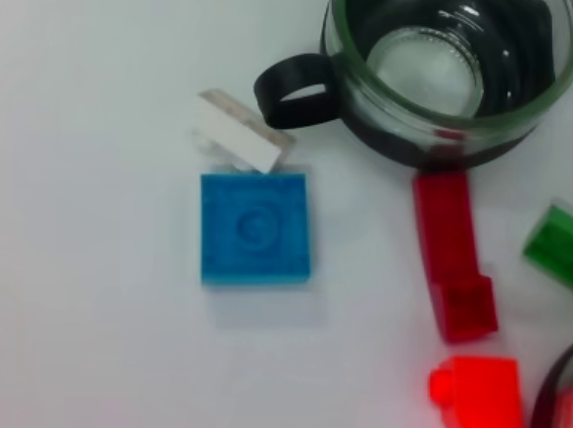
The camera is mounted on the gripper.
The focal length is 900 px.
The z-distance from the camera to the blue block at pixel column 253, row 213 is 28 cm.
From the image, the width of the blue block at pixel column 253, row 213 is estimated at 3 cm.
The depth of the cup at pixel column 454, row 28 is 31 cm.
